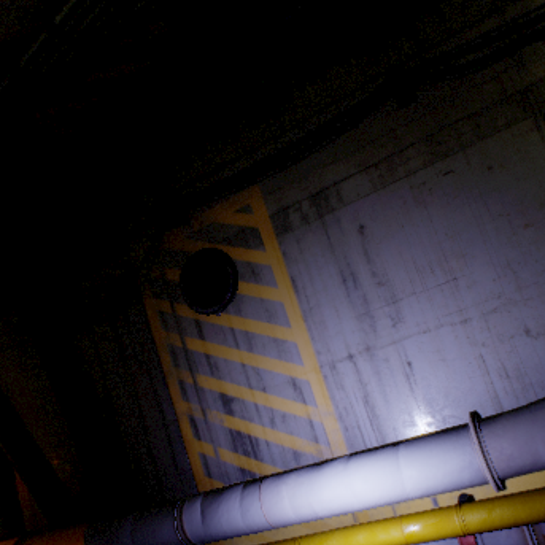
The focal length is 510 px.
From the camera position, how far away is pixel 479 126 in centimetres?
524

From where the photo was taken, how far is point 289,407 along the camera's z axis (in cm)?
576

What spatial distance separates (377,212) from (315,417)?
236cm

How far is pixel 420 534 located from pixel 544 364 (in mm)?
2000

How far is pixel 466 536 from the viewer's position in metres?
4.12

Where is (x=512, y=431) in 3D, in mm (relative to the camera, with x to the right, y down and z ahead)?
(1816, 1212, 3721)

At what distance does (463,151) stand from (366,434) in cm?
308

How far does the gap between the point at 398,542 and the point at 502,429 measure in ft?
4.35

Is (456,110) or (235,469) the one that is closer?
(456,110)

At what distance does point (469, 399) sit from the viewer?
4.96 m

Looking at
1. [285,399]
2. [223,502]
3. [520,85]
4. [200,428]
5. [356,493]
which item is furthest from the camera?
[200,428]

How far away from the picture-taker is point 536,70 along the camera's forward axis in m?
5.08

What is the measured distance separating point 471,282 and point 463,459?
6.32 feet

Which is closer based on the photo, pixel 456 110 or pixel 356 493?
pixel 356 493

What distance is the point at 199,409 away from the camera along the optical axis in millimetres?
6274

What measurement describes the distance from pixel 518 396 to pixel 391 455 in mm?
1564

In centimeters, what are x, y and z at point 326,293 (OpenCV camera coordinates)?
(61, 26, 573)

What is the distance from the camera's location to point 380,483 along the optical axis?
4046 millimetres

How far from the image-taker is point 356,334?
5522 millimetres

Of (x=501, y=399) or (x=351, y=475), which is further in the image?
(x=501, y=399)

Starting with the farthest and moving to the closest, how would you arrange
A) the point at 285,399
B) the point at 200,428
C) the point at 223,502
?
the point at 200,428 → the point at 285,399 → the point at 223,502

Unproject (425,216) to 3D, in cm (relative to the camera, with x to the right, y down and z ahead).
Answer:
(158, -54, 536)

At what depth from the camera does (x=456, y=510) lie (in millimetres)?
3944
